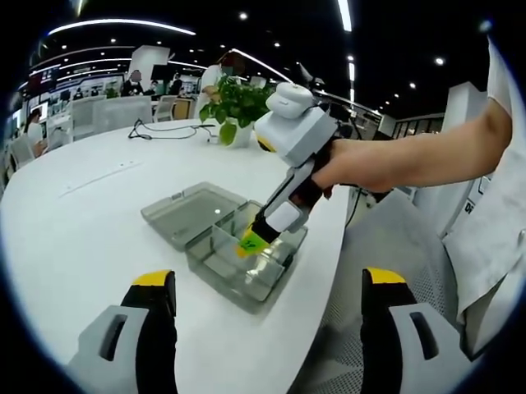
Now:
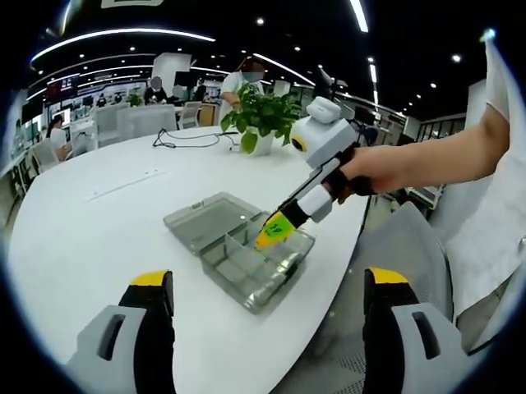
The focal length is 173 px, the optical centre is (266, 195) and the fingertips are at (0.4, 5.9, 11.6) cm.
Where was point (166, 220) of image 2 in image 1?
[144, 212]
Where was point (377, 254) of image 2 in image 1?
[368, 244]
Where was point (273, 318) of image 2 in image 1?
[271, 317]
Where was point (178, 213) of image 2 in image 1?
[157, 205]
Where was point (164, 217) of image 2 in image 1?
[142, 210]
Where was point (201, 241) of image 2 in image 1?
[185, 234]
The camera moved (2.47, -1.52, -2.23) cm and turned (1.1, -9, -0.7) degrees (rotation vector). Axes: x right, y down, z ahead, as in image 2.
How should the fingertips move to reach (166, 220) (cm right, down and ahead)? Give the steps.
In image 1: (144, 212)
Lens distortion: too large to triangulate
Depth by eye ~ 27.8 cm
Right of the camera ~ -18.4 cm
Down from the camera ~ 4.5 cm
From the fingertips = (right, down, depth) - fingertips = (-18.4, 4.5, 27.8) - (0.4, 5.9, 11.6) = (-18.8, -1.4, 16.2) cm
Between the fingers? no
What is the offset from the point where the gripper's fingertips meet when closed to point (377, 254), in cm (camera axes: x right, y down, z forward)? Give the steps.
In image 1: (368, 244)
Lens distortion: too large to triangulate
Depth by eye ~ 26.5 cm
Right of the camera ~ 21.0 cm
Down from the camera ~ 11.2 cm
From the fingertips = (right, down, depth) - fingertips = (21.0, 11.2, 26.5) - (0.4, 5.9, 11.6) = (20.6, 5.3, 14.9) cm
Between the fingers? no
